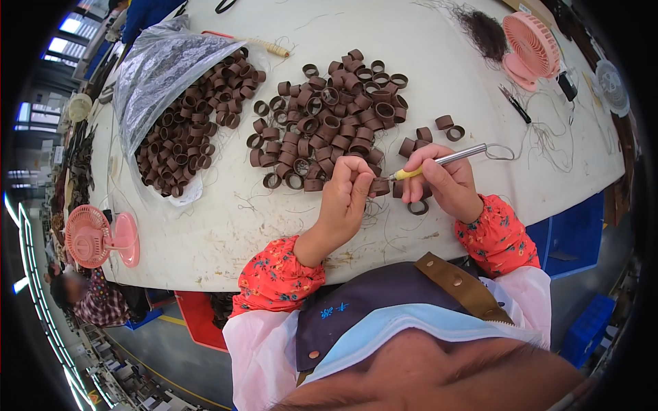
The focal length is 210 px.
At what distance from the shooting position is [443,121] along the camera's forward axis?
293 mm

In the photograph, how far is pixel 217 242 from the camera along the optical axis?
400mm

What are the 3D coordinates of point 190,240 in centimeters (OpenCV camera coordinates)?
(-31.5, 7.6, 41.6)

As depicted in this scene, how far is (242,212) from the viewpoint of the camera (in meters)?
0.39

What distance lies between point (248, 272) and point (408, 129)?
1.201ft

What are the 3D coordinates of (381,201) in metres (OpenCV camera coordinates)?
(0.093, -0.012, 0.336)

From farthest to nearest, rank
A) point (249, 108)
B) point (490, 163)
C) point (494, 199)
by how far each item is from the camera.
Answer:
point (249, 108) > point (490, 163) > point (494, 199)

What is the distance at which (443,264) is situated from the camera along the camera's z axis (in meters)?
0.23

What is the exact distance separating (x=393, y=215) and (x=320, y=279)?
0.16 m

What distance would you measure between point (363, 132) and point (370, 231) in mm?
162

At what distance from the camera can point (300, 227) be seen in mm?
366

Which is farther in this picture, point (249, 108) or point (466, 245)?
point (249, 108)

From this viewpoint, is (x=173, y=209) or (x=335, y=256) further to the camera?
(x=173, y=209)

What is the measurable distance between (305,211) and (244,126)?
214 millimetres

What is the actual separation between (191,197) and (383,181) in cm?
39.4

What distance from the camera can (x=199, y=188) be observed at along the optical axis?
1.303 ft

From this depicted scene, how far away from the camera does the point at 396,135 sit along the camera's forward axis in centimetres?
32.7

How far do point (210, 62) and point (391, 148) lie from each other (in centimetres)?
35.1

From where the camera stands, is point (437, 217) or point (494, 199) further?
point (437, 217)

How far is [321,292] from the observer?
1.138 ft

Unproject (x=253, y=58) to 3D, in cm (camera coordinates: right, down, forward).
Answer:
(-14.7, -30.9, 33.5)

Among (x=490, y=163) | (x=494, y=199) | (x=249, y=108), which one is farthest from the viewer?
(x=249, y=108)

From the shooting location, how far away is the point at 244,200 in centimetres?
38.4
